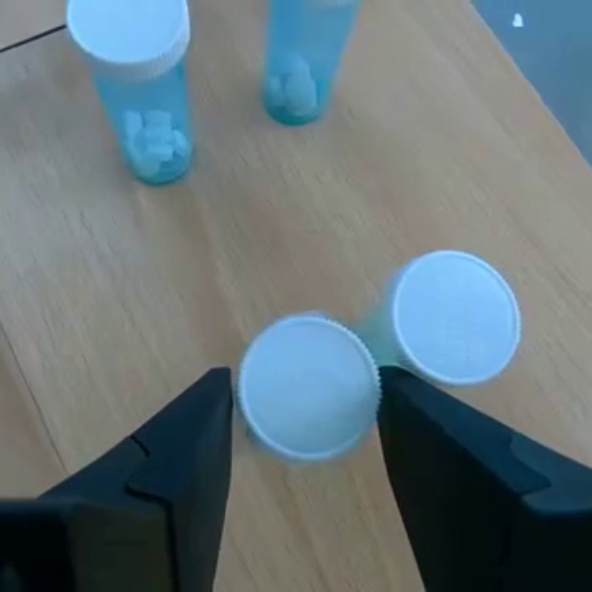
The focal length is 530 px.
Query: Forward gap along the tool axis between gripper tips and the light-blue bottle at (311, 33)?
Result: Around 7.1 cm.
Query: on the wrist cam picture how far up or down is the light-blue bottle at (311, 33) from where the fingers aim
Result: 7.3 cm up.
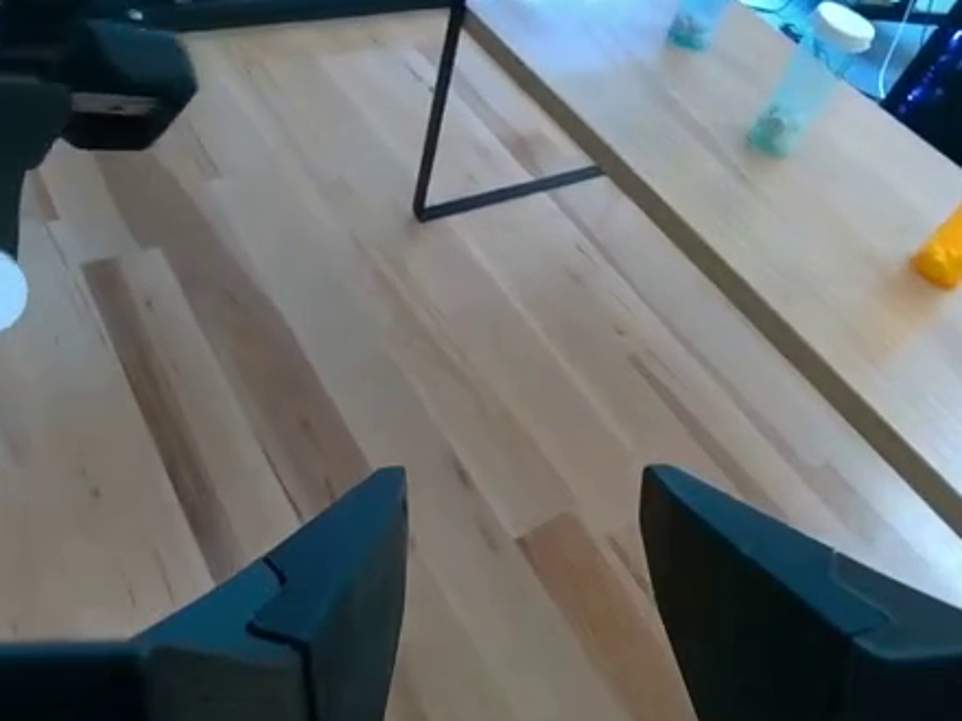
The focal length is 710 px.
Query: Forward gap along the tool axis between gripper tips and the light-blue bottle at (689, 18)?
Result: Around 33.3 cm.
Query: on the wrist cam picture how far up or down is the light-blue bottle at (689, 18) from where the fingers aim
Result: 10.2 cm up.
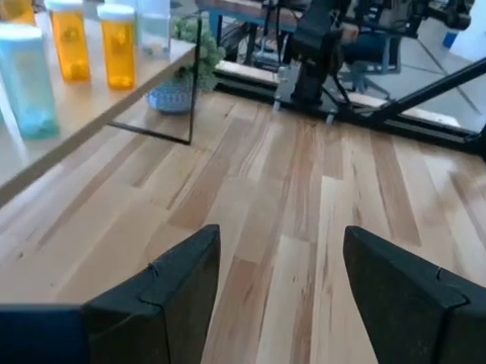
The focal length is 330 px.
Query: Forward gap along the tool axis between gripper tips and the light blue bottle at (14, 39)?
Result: Around 9.5 cm.
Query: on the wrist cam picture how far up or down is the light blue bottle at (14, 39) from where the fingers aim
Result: 6.9 cm up.
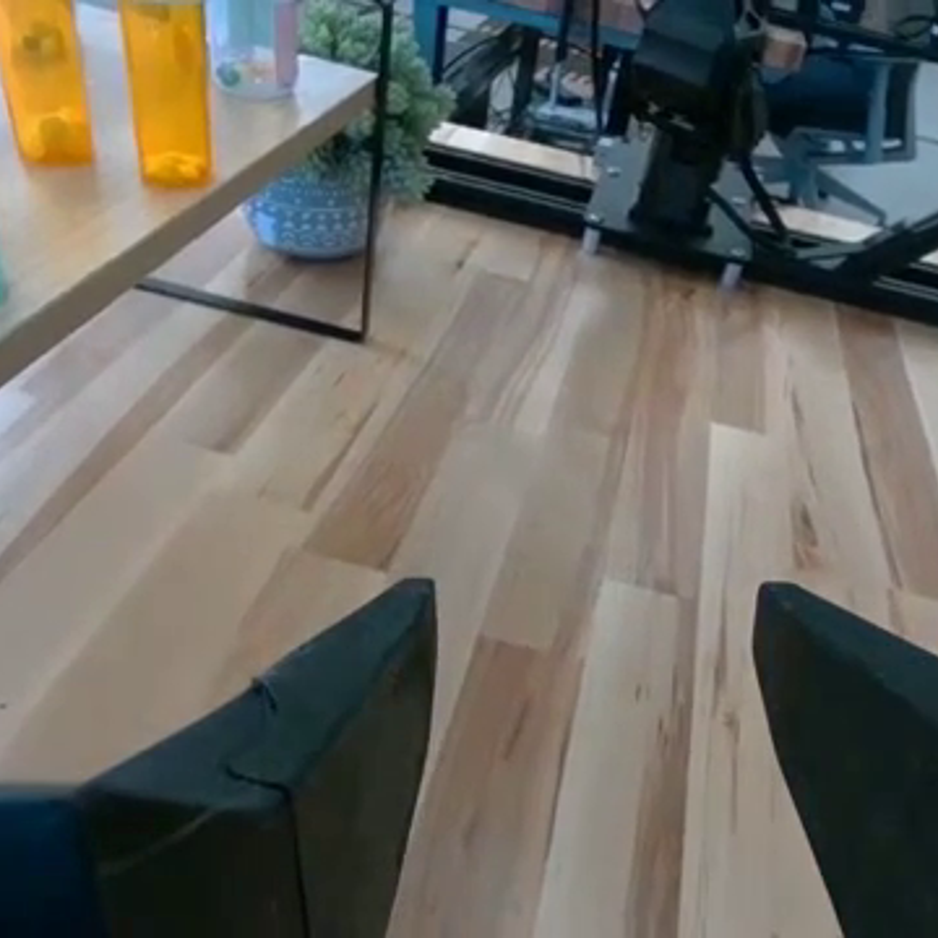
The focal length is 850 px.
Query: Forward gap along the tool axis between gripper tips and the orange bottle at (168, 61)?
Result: Around 18.1 cm.
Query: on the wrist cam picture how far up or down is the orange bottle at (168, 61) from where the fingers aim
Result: 8.7 cm up.
